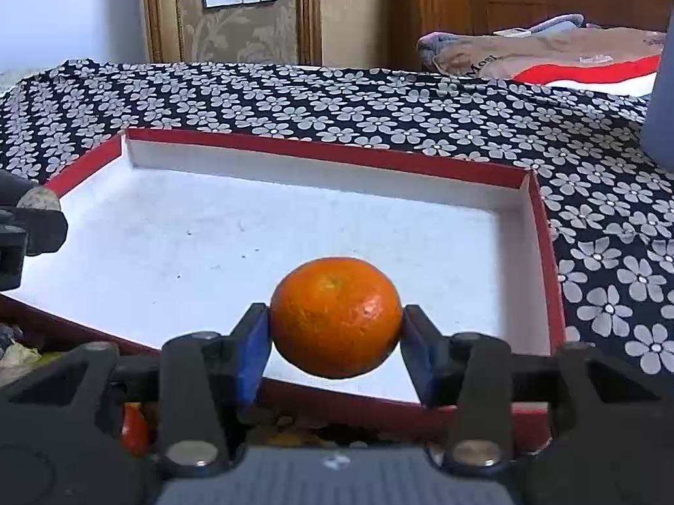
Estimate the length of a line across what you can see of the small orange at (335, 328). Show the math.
Real size ≈ 3.6 cm
Endpoints: (335, 257), (335, 378)
Size in the image = 378 − 257 = 121 px
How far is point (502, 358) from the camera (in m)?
0.086
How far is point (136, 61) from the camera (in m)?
1.056
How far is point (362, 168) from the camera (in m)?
0.338
